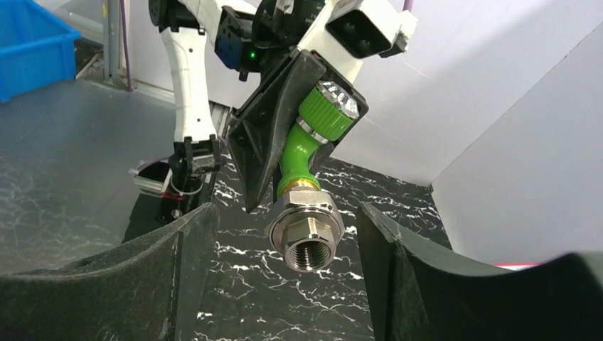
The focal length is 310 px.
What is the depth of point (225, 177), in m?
0.72
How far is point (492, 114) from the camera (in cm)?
89.1
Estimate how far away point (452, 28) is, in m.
0.72
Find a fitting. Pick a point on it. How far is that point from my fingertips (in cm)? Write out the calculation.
Where the fingertips would meet: pixel (285, 210), depth: about 14.9 cm
Fitting: pixel (306, 229), depth: about 14.7 cm
Ahead = object depth - fingertip depth = 14.7 - 14.9 = -0.2 cm
Right of the fingertips: about 1.0 cm
Down from the fingertips: about 0.9 cm
Total distance = sqrt(ahead^2 + right^2 + down^2) = sqrt((-0.2)^2 + 1.0^2 + 0.9^2) = 1.4 cm
